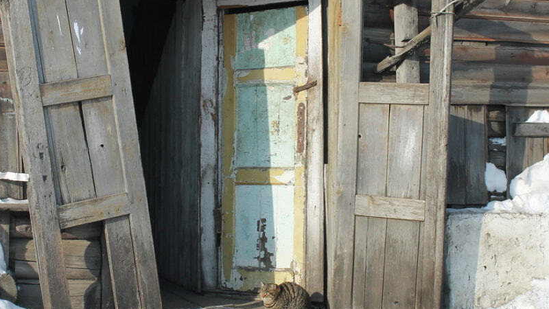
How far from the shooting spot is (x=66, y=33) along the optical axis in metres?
4.86

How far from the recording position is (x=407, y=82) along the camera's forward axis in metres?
5.63

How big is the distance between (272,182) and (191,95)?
1.10 meters

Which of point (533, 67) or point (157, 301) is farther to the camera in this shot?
point (533, 67)

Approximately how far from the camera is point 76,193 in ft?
15.8

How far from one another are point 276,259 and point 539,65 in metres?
2.68

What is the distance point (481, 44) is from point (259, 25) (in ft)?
5.94

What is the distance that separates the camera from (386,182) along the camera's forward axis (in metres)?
5.40

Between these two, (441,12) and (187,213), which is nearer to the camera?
(441,12)

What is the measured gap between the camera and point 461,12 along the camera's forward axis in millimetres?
5354

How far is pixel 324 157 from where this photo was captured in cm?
604

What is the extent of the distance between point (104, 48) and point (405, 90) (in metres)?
2.15

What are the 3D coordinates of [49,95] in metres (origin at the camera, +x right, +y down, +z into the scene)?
(-1.47, -0.38, 4.74)

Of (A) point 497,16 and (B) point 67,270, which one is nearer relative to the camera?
(B) point 67,270

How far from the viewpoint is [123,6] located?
30.7 ft

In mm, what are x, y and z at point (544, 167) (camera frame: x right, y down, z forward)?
(2151, 109, 6116)

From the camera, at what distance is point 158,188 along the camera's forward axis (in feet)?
24.8

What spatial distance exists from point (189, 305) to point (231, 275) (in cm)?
58

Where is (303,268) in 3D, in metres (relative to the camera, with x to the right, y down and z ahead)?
(0.24, 0.94, 6.07)

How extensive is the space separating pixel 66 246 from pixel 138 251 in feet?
1.77

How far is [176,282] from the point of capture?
22.8ft
